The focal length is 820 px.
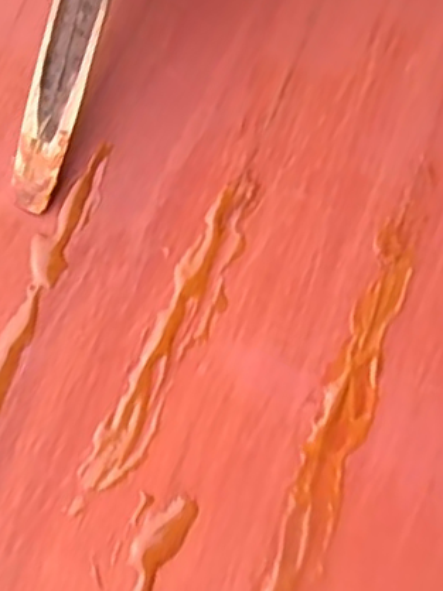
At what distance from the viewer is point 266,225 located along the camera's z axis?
33.9 centimetres

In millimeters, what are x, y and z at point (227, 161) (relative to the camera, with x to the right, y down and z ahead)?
(2, -56, 342)

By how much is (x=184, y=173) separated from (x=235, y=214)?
0.091ft

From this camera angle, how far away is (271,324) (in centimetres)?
33.4

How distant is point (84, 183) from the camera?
33.5 cm

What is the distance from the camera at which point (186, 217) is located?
0.337m

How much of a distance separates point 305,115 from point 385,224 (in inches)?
2.25

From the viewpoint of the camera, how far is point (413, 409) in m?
0.334

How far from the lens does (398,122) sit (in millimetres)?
350

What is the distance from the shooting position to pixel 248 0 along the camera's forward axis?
35.1 cm

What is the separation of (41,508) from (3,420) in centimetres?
3.7

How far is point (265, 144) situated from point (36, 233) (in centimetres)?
10.3

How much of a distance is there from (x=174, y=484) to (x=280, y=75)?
0.175 metres

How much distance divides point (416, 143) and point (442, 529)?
155 mm

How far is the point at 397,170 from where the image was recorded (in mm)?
347

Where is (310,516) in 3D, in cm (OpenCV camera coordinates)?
(3.4, 8.4, 32.4)

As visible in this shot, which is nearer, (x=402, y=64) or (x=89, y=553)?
(x=89, y=553)

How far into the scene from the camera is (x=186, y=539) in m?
0.319

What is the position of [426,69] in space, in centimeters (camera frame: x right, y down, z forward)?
(8.8, -9.8, 35.4)

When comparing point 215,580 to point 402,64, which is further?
point 402,64
